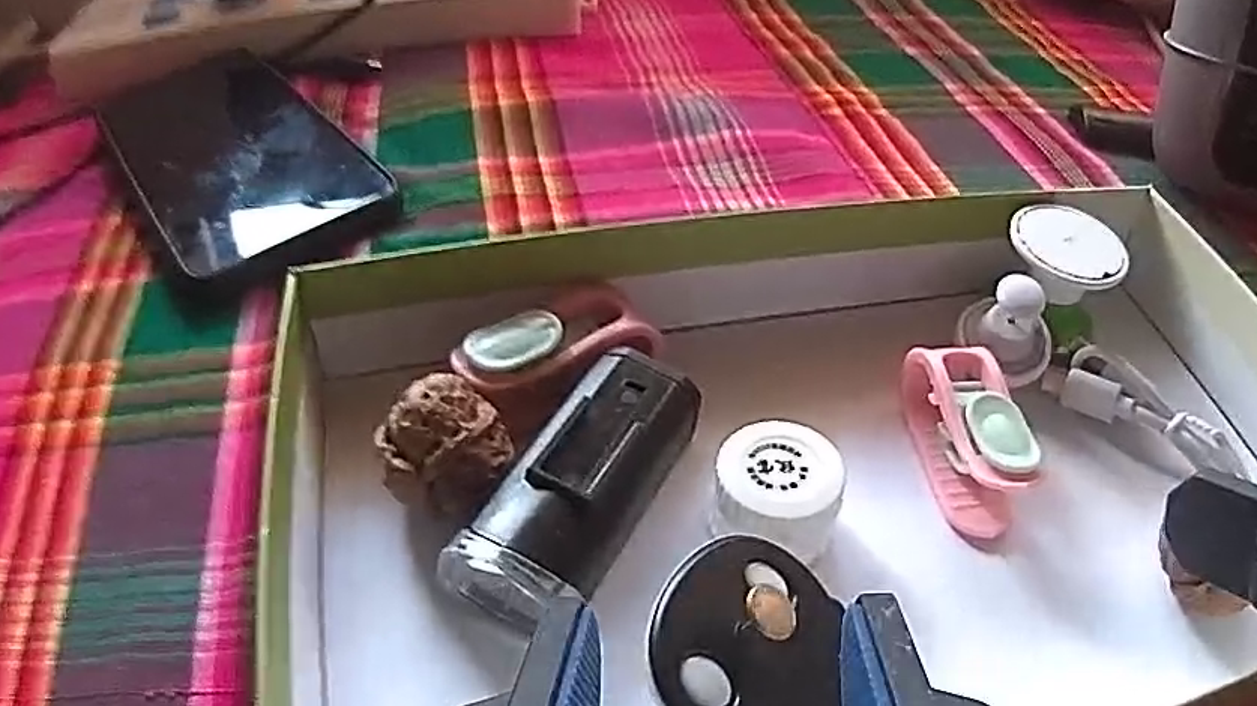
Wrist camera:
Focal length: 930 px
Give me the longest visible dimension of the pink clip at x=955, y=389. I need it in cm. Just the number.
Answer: 4.5
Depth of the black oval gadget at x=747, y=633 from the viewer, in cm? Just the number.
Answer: 15.4
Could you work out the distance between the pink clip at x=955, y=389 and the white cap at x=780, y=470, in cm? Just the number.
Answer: 5.1
